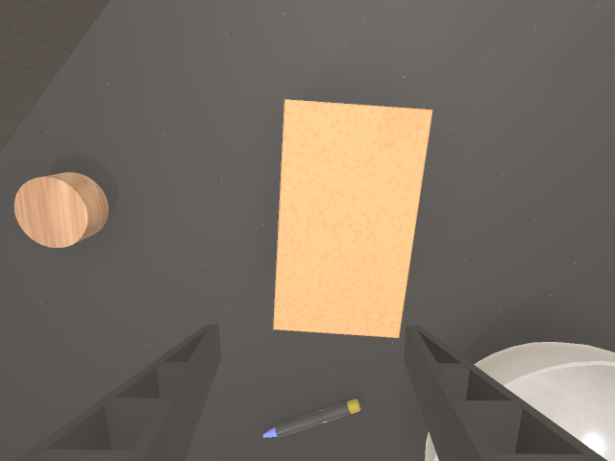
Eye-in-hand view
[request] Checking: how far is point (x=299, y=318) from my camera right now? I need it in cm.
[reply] 23.7
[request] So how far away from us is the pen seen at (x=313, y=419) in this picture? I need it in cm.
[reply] 33.8
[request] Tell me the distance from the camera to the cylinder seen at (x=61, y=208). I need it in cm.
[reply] 26.9
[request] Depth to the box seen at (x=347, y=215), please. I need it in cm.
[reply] 22.0
